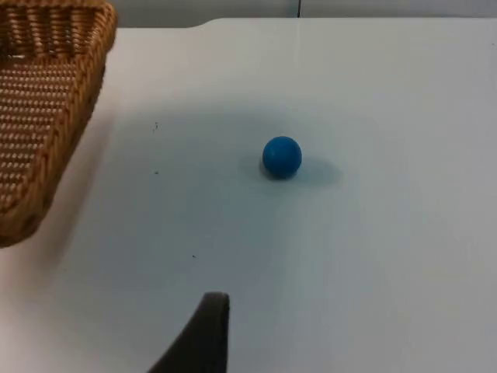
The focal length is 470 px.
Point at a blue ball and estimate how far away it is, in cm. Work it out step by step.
Position in the image: (282, 155)
Edge pixels: (268, 142), (296, 170)
Size in the image = √((296 − 268)² + (170 − 142)²) = 40 px
True size ≈ 4.2 cm
Distance from the camera = focal length × true size / size in the image = 470 × 4.2 / 40 = 49.4 cm
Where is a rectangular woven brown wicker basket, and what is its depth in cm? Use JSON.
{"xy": [56, 42], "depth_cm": 53.4}
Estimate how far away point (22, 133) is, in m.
0.460
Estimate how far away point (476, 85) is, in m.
0.626
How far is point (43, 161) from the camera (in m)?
0.367
